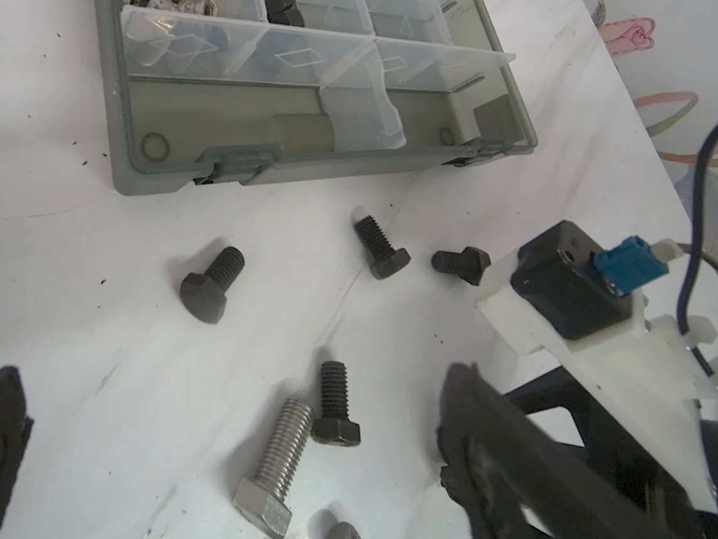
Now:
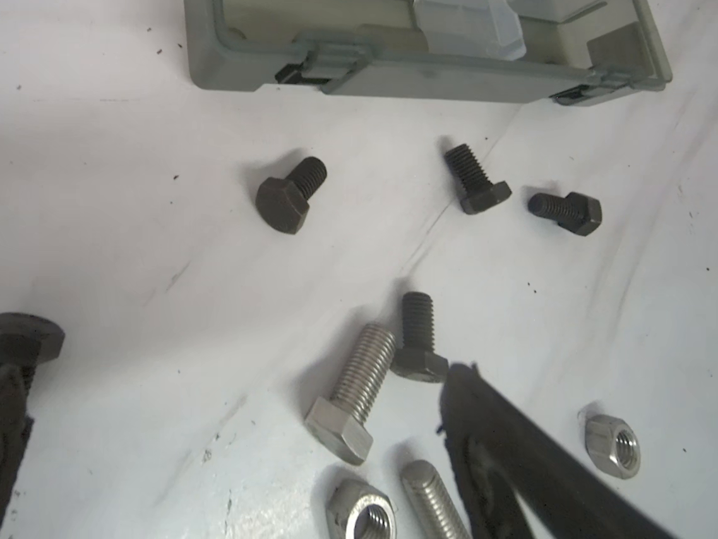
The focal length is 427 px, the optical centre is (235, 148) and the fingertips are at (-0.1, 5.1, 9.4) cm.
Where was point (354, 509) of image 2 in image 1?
out of view
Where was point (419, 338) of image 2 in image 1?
[334, 407]
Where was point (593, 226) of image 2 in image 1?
[485, 277]
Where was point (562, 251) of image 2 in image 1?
[463, 300]
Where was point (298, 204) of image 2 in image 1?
[215, 298]
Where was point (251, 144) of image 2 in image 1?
[175, 239]
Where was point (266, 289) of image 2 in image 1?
[192, 378]
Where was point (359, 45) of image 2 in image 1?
[261, 152]
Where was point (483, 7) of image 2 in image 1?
[373, 99]
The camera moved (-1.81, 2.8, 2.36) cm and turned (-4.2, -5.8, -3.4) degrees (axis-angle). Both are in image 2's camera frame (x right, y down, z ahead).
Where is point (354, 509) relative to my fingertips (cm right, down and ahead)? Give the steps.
Same point in image 1: out of view, so can't triangulate
Depth ≈ 16.3 cm
Right of the camera ≈ 4.6 cm
Down from the camera ≈ 12.9 cm
From the fingertips = (right, down, depth) − fingertips = (4.6, 12.9, 16.3) − (-0.1, 5.1, 9.4) = (4.7, 7.8, 6.9) cm
Between the fingers? no
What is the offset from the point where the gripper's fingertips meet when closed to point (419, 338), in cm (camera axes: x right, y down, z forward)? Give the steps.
Same point in image 1: (334, 407)
Lens distortion: small
Corrected for the turn = (334, 407) rotated by (4.2, 5.8, 3.4) degrees = (361, 379)
Parallax in x = 361 − 419 = -58 px
Pixels from centre = 361 − 235 = 126 px
Depth = (focal length × move right − pixels from centre × move ahead) / parallax = (427 × (-1.81) − 126 × 2.36) / (-58) = (-772.87 − 297.36) / (-58) = -1070.23 / (-58) = 18.5 cm
Right of the camera ≈ 8.0 cm
Down from the camera ≈ 7.7 cm
From the fingertips = (right, down, depth) − fingertips = (8.0, 7.7, 18.5) − (-0.1, 5.1, 9.4) = (8.1, 2.6, 9.1) cm
Between the fingers? no
